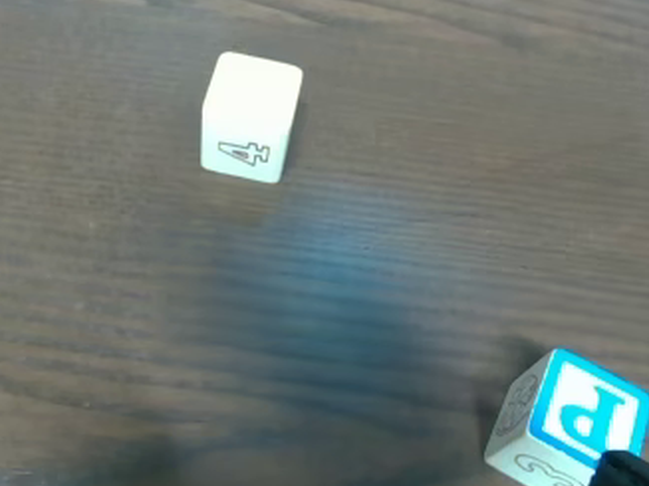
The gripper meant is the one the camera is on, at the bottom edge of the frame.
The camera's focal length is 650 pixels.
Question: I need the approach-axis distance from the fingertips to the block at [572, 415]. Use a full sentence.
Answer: The forward distance from the fingertips along the tool axis to the block at [572, 415] is 6.4 cm.

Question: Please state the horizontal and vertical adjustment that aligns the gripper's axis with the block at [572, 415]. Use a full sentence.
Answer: In gripper coordinates, pointing the fingers straight at the block at [572, 415] calls for a shift of 7.7 cm right and 4.1 cm down.

